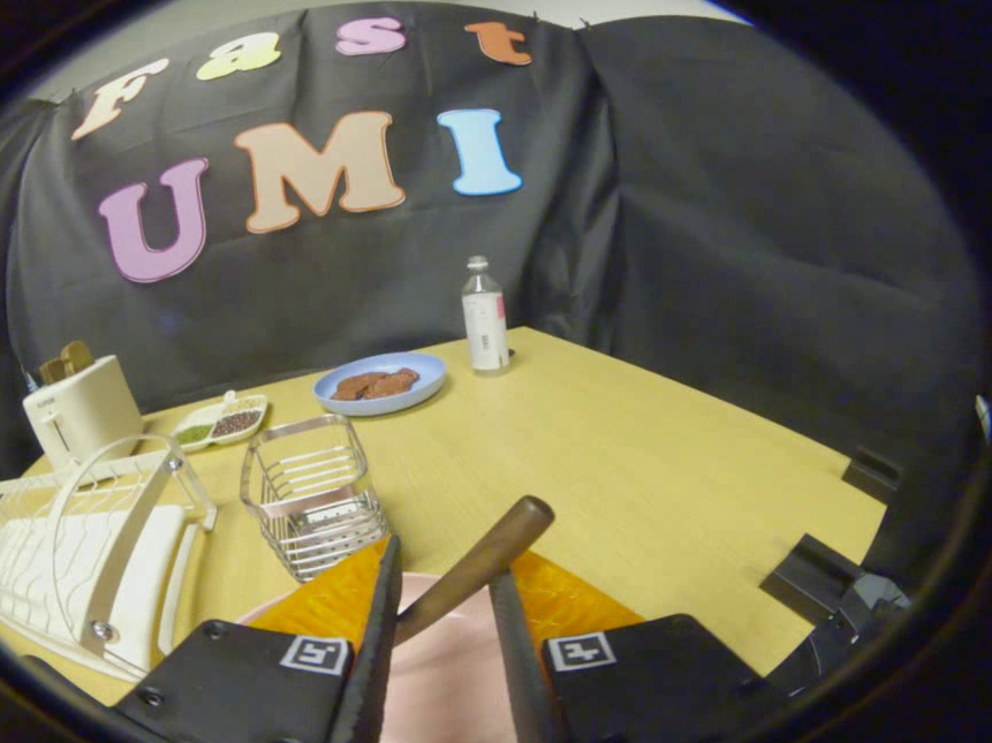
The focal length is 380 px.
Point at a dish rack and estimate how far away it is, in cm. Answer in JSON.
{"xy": [310, 499], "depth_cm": 18.6}
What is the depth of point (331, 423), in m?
0.27
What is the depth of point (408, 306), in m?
0.85
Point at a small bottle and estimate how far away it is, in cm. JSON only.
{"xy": [484, 317], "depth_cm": 54.9}
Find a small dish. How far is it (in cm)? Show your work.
Pixel: (423, 363)
Endpoints: (318, 400), (445, 368)
Size in pixels = √((445 − 318)² + (400 − 368)²) = 131 px
Actual size ≈ 20.5 cm
Distance from the camera = focal length × actual size / size in pixels = 380 × 20.5 / 131 = 59.5 cm
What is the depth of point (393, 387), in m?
0.55
